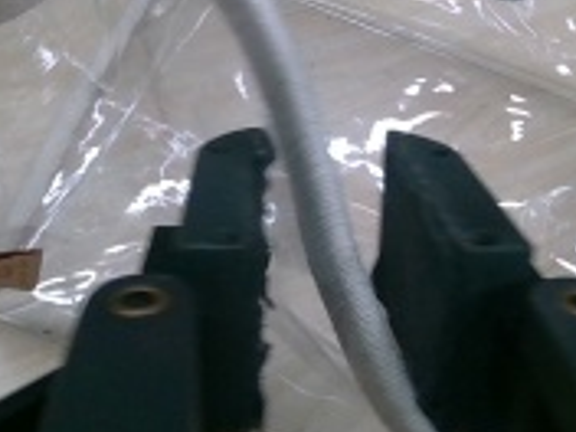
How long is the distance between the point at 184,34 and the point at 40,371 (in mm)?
158

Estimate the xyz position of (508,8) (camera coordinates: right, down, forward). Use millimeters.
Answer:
(114, -107, 362)

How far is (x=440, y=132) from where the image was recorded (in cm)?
32.4

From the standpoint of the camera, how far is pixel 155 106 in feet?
1.010

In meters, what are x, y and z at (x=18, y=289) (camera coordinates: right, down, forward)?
(-0.102, 0.027, 0.267)

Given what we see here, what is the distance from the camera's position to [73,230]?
28.5 cm

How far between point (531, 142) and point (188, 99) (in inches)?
6.24

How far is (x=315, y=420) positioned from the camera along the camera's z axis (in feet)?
0.872

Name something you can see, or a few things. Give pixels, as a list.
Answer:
- white rim cord [292, 93]

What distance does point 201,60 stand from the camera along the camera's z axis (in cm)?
31.6

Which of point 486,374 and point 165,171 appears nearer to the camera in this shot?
point 486,374

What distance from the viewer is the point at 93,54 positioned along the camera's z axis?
312mm

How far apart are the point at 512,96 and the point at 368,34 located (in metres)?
0.075

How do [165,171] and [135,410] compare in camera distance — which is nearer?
[135,410]

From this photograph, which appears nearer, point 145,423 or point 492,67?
point 145,423

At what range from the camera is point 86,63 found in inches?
12.21

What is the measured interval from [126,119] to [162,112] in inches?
0.62

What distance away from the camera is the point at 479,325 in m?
0.079
